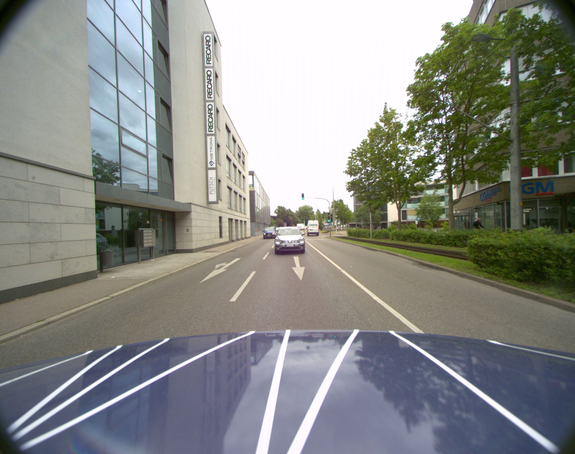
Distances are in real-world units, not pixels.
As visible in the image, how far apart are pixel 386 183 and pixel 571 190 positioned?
11803 mm

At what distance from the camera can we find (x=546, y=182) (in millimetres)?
13281

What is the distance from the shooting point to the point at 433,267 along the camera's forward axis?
7.97m

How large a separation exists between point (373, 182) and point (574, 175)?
1466 cm

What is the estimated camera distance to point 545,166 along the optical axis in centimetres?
812

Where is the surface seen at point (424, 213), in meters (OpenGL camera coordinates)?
(26.91, 3.14, -39.98)

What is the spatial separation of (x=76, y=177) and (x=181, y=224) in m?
7.34

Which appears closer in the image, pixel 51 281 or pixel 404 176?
pixel 51 281

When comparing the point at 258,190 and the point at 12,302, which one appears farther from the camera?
the point at 258,190

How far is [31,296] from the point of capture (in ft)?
16.2

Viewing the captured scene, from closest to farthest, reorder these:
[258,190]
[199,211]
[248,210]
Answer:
[199,211], [248,210], [258,190]

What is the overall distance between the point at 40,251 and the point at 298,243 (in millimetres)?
10068

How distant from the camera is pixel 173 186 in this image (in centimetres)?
1318

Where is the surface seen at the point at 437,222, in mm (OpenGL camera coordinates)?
(28848, 1406, -39080)

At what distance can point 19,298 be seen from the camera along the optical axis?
469cm

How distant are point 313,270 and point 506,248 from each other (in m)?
5.51

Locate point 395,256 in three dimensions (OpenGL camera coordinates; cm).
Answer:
(576, -148, -1085)

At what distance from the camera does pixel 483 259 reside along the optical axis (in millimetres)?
6041

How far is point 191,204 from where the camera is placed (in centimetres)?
1325

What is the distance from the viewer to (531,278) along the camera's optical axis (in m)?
4.94

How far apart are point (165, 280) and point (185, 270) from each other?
147 cm

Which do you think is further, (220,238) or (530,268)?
(220,238)

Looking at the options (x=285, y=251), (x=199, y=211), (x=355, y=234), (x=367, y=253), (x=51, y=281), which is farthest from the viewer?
(x=355, y=234)
